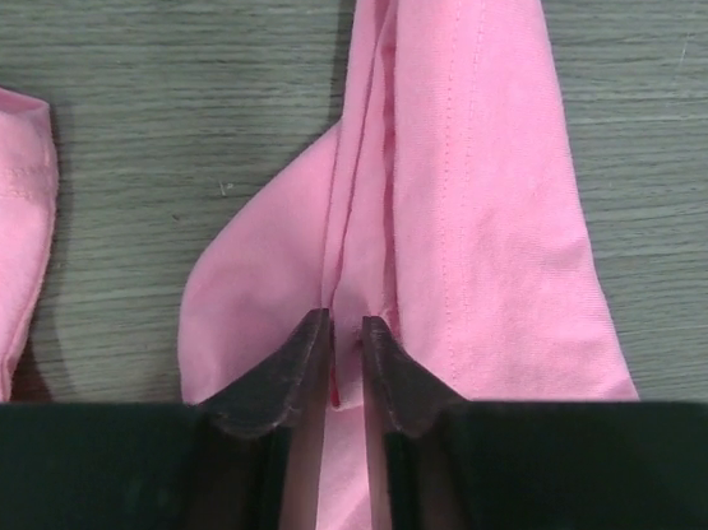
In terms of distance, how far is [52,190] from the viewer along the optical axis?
0.13 metres

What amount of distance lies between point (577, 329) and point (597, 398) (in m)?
0.03

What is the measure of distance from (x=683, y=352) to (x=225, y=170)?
0.18 m

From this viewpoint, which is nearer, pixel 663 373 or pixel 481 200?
pixel 481 200

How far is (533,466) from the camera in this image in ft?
0.10

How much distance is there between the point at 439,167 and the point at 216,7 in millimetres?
71

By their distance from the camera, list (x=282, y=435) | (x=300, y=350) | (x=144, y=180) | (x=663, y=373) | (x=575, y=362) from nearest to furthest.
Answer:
(x=282, y=435)
(x=300, y=350)
(x=144, y=180)
(x=575, y=362)
(x=663, y=373)

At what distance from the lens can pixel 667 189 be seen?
0.17 meters

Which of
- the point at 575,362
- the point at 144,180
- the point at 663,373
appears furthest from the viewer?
the point at 663,373

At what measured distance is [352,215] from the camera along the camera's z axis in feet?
0.47

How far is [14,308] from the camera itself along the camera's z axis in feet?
0.46

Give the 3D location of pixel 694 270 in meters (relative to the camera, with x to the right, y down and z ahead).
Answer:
(0.123, 0.002, 0.178)

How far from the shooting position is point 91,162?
0.440 ft

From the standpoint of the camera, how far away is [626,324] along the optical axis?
18.1 cm

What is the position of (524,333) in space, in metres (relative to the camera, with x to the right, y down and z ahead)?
(0.053, 0.021, 0.155)

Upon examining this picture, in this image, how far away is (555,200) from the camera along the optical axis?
0.487 ft

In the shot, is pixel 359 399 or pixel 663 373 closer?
pixel 359 399

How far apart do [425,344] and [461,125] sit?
64 millimetres

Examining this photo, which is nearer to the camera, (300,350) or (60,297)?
(300,350)

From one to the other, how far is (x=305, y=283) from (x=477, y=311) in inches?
2.07

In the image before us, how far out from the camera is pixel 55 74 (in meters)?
0.13

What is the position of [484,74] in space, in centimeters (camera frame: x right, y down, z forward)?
(3.4, -5.0, 13.1)

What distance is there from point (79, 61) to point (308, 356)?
3.74 inches
